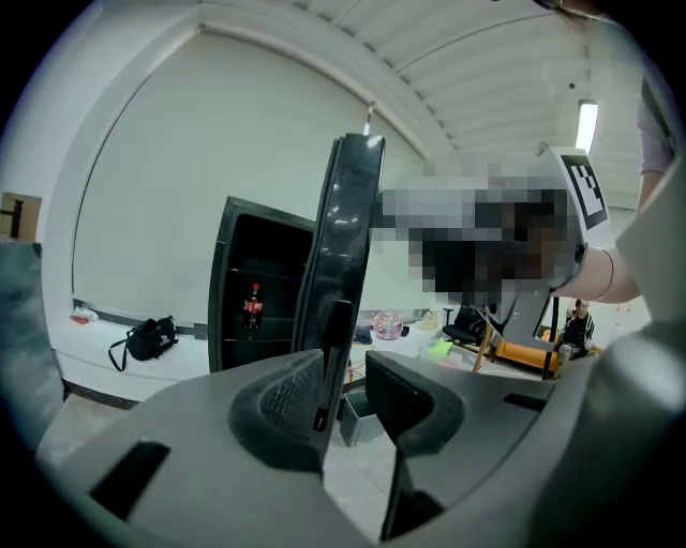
Input: Depth of point 252,294 from the viewer? Answer in a sentence.
Output: Its depth is about 502 mm.
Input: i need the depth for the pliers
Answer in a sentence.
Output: I don't see any pliers in this image.
Input: Tell me the distance between the camera and point 403,268. Tell me briefly.
Output: 1634 mm.
